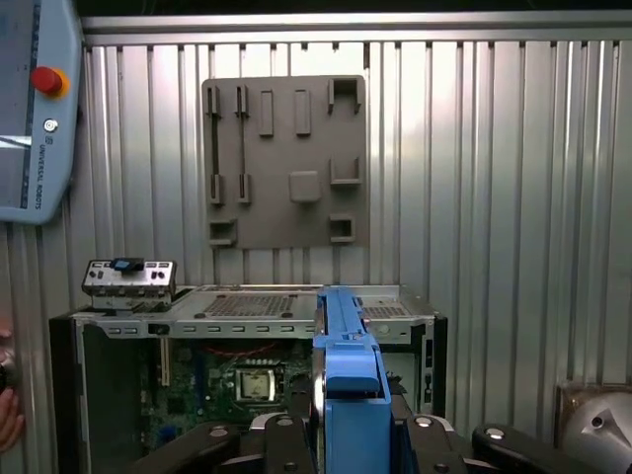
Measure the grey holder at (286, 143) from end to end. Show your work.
Physical size ~ 21.5 cm
Edge pixels: (283, 77), (287, 247)
Size in pixels = sqrt((287 - 283)**2 + (247 - 77)**2) = 170 px
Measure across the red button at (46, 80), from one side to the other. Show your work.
Physical size ~ 3.0 cm
Edge pixels: (41, 92), (52, 69)
Size in pixels = sqrt((52 - 41)**2 + (92 - 69)**2) = 25 px
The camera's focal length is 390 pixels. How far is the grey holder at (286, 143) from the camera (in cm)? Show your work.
Distance from the camera = focal length * physical size / size in pixels = 390 * 21.5 / 170 = 49.3 cm
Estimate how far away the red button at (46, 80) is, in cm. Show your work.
Distance from the camera = focal length * physical size / size in pixels = 390 * 3.0 / 25 = 46.8 cm
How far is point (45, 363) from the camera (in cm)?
53.4
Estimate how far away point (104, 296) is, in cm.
39.7
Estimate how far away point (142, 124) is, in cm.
50.5
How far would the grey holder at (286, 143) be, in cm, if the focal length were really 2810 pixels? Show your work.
Distance from the camera = focal length * physical size / size in pixels = 2810 * 21.5 / 170 = 355.4 cm
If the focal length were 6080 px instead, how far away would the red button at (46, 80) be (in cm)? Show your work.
Distance from the camera = focal length * physical size / size in pixels = 6080 * 3.0 / 25 = 729.6 cm
